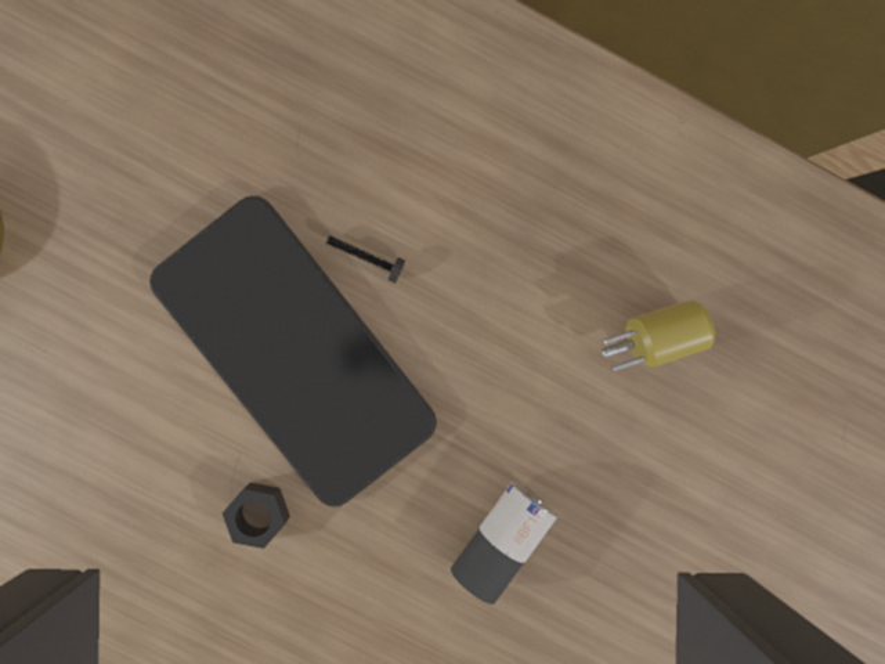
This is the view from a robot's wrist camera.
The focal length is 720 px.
lateral correction for the battery at 502,542: right
tool-frame planar fingertip move to the phone at 293,350: left 5.2 cm, then up 3.6 cm
fingertip-nearest of the plug at 664,335, point 570,111: the plug at 664,335
